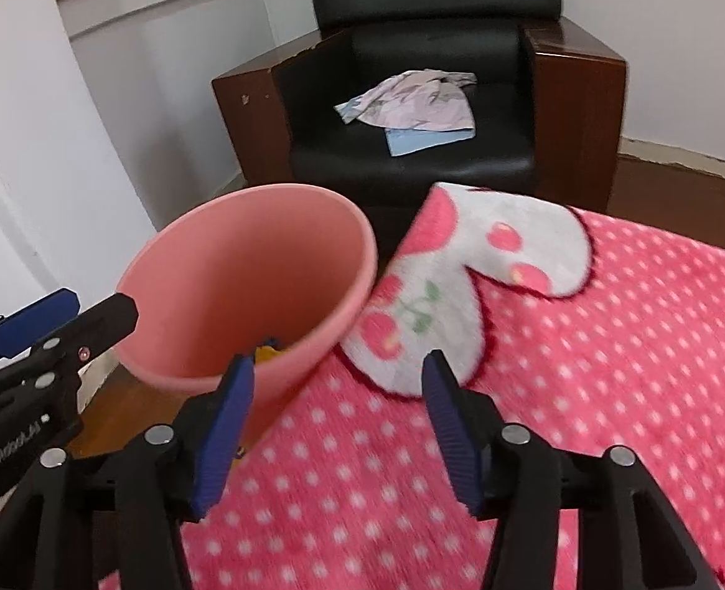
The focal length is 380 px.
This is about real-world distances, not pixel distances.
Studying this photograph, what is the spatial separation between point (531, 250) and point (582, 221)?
0.059 m

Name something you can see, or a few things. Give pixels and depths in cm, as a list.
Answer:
- pink dotted blanket (552, 380): 20.9 cm

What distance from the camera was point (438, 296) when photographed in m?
0.272

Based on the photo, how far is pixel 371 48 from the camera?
101.4 centimetres

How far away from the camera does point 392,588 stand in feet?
0.483

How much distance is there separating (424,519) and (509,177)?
2.185ft

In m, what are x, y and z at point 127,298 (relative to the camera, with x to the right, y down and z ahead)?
(-0.101, 0.003, 0.145)

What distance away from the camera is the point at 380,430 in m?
0.211

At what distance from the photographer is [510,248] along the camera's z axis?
28.5 centimetres

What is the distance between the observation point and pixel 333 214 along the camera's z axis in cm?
32.2

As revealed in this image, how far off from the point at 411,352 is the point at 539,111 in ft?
1.944

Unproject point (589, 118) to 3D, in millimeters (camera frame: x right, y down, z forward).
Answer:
(427, -312, 565)

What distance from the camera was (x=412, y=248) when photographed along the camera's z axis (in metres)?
0.298

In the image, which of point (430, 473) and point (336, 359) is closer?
point (430, 473)

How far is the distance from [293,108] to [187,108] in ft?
1.830

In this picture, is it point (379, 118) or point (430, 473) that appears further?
point (379, 118)

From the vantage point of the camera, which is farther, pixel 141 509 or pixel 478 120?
pixel 478 120

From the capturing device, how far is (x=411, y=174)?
734mm
